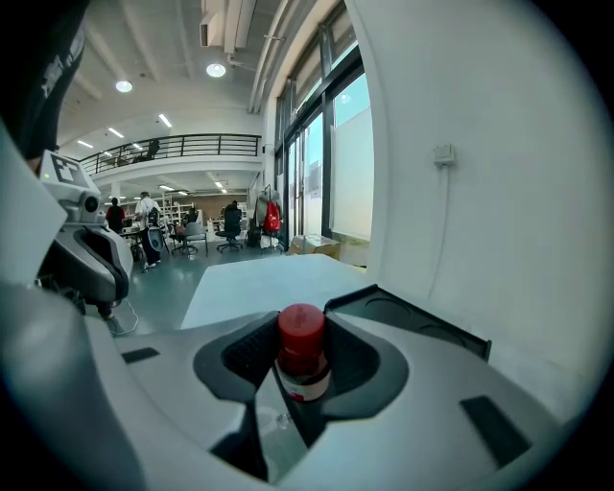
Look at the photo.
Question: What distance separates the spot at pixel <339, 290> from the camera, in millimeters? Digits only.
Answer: 429

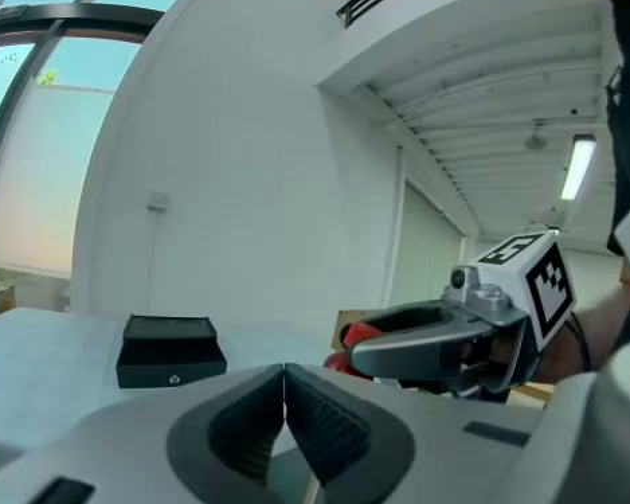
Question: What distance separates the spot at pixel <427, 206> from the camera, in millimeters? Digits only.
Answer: 2800

